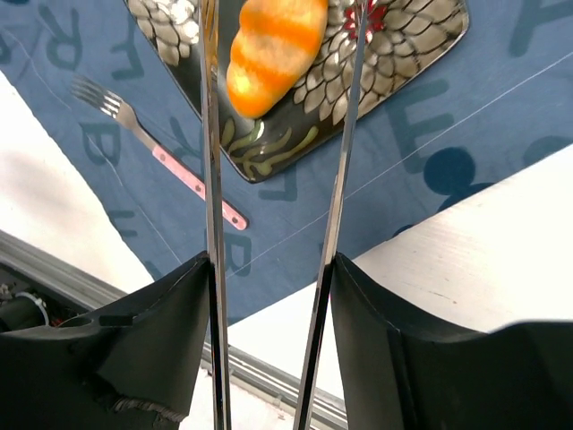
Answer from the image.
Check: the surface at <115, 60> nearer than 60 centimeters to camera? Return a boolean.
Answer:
True
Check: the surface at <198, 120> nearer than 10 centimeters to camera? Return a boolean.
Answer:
False
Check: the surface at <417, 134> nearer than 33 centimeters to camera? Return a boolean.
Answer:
True
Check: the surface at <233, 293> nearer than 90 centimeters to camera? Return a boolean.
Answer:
True
